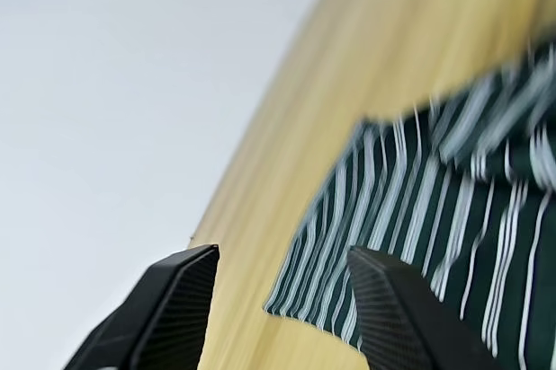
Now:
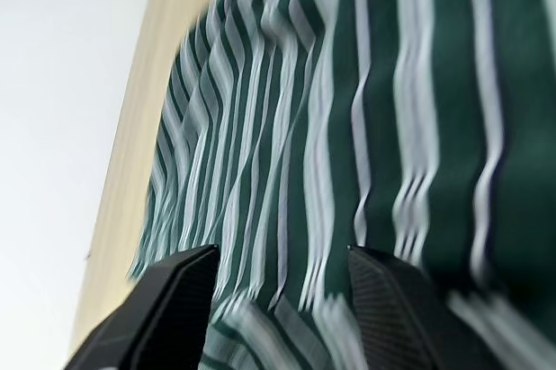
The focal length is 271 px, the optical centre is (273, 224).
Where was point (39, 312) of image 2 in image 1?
hidden
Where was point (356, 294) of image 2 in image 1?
on the gripper
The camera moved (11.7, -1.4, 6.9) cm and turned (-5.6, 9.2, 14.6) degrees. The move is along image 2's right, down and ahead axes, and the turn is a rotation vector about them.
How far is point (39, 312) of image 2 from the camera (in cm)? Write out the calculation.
Match in image 1: hidden, so can't triangulate
Estimated depth: about 59.2 cm
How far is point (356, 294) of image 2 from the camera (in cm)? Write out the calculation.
Match in image 1: it moves with the camera, so can't triangulate
Estimated depth: about 8.6 cm
